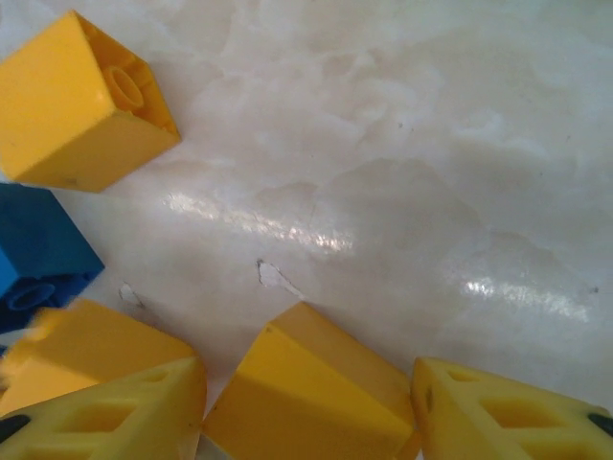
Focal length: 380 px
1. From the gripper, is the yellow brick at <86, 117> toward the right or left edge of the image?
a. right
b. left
b
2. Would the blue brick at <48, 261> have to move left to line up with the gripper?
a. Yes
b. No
b
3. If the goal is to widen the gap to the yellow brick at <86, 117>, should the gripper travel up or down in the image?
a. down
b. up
a
